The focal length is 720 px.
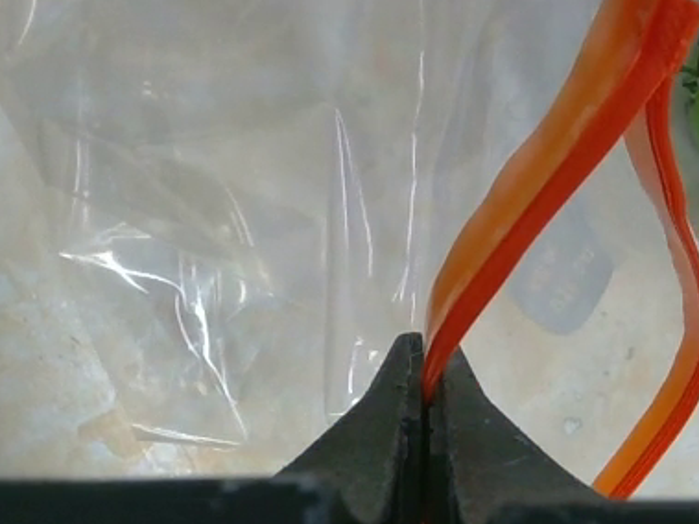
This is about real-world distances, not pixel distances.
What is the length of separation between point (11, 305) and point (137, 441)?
0.261 ft

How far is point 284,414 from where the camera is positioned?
0.329 meters

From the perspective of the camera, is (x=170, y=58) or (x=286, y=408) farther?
(x=286, y=408)

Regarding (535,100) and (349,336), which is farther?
(349,336)

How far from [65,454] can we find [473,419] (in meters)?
0.283

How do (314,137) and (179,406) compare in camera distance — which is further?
(179,406)

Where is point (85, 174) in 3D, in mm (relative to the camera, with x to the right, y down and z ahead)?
(-109, -36, 312)

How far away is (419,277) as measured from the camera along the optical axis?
1.039 feet

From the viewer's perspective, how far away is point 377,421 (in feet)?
0.324

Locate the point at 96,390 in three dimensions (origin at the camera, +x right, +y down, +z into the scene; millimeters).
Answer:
(-110, 56, 328)

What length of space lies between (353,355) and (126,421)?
0.105 m

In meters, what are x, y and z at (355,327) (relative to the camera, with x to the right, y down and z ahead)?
(0.003, 0.029, 0.321)

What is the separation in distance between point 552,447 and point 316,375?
0.378 feet

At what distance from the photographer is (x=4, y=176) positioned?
1.028ft

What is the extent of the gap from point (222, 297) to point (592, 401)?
0.175 metres

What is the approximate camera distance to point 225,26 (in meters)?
0.301

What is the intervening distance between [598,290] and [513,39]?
11.6 centimetres

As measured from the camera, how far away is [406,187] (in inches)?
12.22

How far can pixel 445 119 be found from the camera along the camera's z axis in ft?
1.001

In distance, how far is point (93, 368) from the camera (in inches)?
12.86

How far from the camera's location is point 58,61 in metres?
0.305
